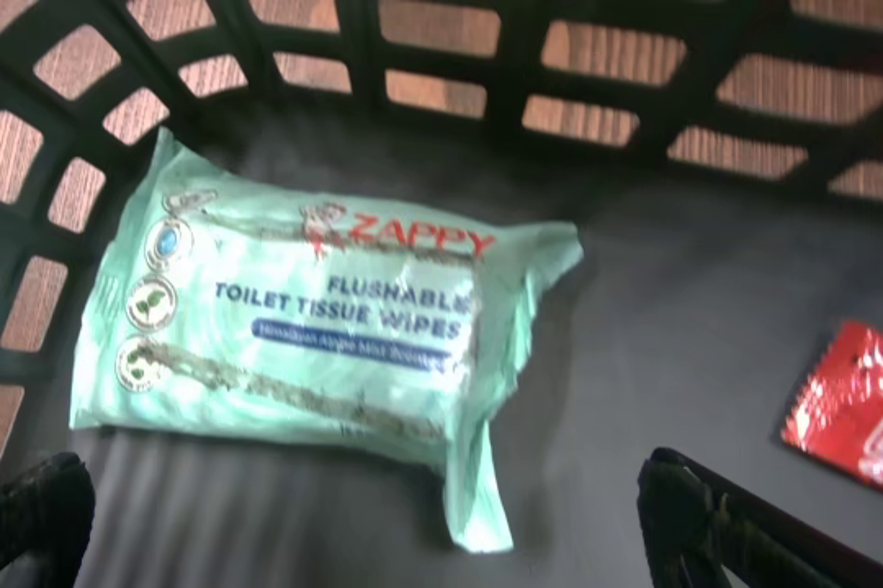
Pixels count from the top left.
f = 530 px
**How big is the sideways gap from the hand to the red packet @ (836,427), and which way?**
right by 11.5 cm

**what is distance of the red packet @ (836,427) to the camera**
approx. 12.8 cm

